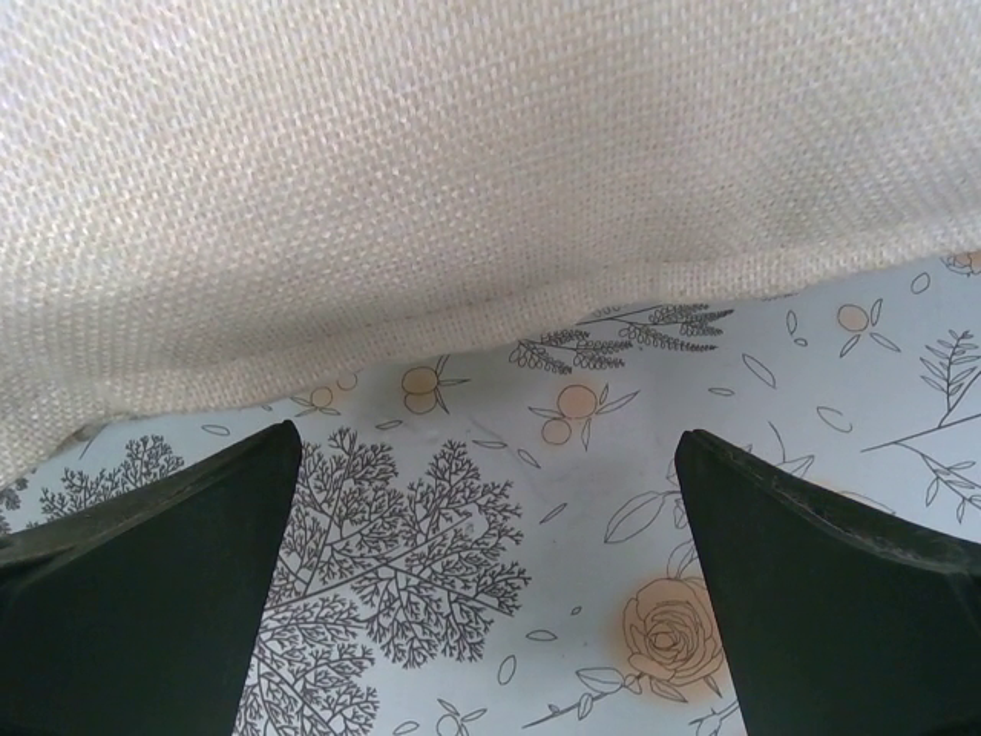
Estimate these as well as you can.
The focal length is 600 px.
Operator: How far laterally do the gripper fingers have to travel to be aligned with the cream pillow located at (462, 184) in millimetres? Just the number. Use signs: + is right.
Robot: -3
